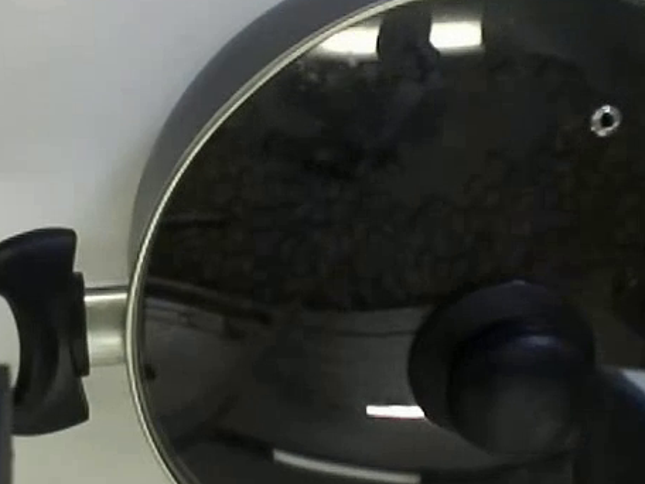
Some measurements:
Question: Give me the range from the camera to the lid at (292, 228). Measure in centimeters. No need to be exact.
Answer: 47 cm.

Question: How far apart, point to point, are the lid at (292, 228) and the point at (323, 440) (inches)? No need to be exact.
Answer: 4 in.

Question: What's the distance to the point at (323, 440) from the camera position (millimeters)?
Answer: 499 mm.

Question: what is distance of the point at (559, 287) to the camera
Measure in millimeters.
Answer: 499 mm.

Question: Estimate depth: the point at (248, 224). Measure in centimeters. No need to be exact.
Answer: 47 cm.

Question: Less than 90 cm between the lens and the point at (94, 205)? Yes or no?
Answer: Yes.

